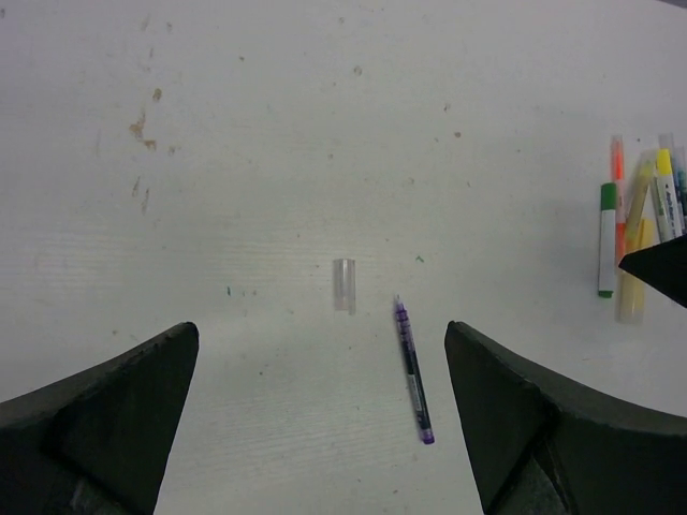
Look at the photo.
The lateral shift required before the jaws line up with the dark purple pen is 6.2 cm right.
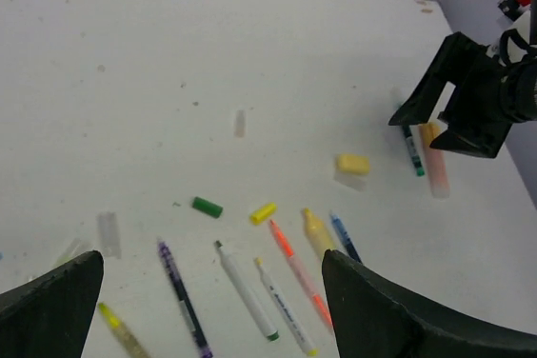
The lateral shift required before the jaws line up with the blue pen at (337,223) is 12.7 cm right.
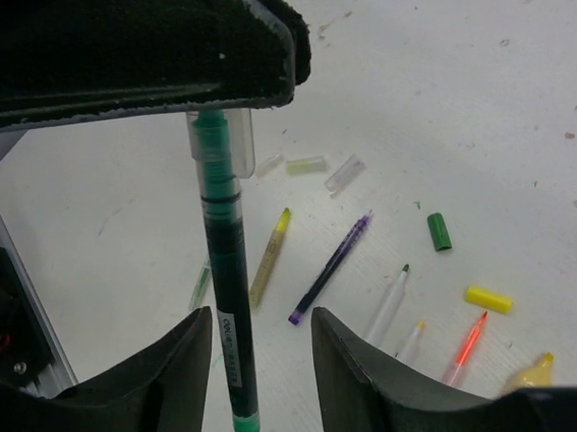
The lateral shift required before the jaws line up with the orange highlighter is 14.2 cm right.
